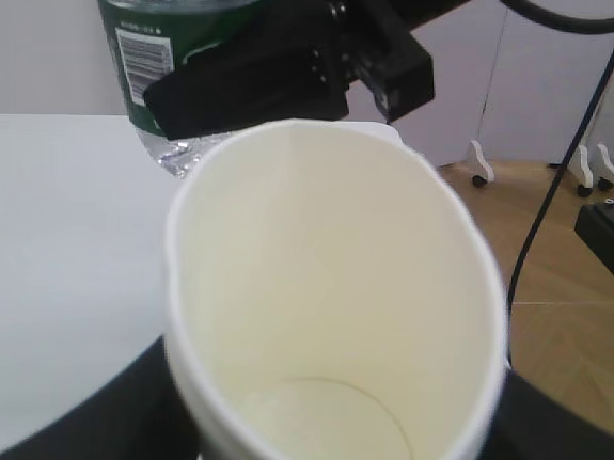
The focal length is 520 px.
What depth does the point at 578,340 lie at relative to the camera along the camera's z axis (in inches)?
50.54

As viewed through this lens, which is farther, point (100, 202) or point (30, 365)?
point (100, 202)

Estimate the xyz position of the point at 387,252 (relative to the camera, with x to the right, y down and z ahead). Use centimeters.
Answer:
(1.8, 0.5, 12.0)

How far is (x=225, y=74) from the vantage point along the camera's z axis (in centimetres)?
19.1

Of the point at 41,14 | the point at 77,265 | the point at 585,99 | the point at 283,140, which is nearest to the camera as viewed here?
the point at 283,140

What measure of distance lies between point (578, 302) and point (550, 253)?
21.2cm

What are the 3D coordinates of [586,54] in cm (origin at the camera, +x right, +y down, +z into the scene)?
(91.8, -57.5, 172.3)

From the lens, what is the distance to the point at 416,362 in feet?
0.391

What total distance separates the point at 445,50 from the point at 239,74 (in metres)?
1.614

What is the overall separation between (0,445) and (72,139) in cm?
33.7

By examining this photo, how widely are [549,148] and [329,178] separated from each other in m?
2.024

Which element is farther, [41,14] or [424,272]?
[41,14]

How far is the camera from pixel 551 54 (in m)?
1.708

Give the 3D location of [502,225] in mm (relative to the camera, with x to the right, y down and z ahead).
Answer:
(623, -14, 1683)

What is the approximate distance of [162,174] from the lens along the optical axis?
1.507 ft

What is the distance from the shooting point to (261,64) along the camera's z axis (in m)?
0.190

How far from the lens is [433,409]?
10.6 cm

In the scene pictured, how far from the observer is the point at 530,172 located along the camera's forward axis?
1.995 m

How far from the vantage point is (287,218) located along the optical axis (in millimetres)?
122

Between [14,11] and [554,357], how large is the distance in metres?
1.336

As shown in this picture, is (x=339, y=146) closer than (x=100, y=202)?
Yes

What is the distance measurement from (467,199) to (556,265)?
384 millimetres

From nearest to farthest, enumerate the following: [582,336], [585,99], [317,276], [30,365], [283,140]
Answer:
1. [283,140]
2. [317,276]
3. [30,365]
4. [582,336]
5. [585,99]
